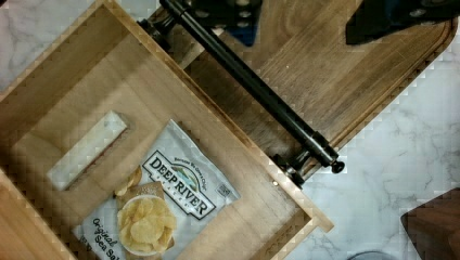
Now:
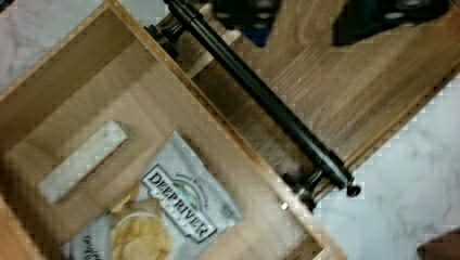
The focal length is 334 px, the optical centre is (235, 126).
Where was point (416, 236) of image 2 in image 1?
[399, 207]
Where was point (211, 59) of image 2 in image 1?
[201, 50]
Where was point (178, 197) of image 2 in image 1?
[178, 180]
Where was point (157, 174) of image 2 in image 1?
[157, 160]
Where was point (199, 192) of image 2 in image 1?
[197, 174]
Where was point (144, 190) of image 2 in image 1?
[146, 174]
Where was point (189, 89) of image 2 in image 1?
[183, 79]
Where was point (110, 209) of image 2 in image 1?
[115, 193]
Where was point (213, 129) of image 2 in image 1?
[207, 116]
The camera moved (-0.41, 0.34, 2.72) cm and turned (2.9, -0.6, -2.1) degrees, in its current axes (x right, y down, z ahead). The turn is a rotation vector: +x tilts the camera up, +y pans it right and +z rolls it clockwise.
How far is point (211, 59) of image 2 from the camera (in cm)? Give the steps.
In image 1: (201, 50)
Lens distortion: small
With the camera's turn undone = (201, 50) rotated by (-2.9, 0.6, 2.1) degrees = (207, 67)
Shift in y = 67 - 59 = 8 px, too small to triangulate
Depth: about 44.2 cm
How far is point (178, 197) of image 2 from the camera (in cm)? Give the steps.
In image 1: (178, 180)
Lens distortion: small
With the camera's turn undone = (178, 180) rotated by (-2.9, 0.6, 2.1) degrees = (179, 195)
Shift in y = 195 - 197 = -2 px, too small to triangulate
Depth: about 37.5 cm
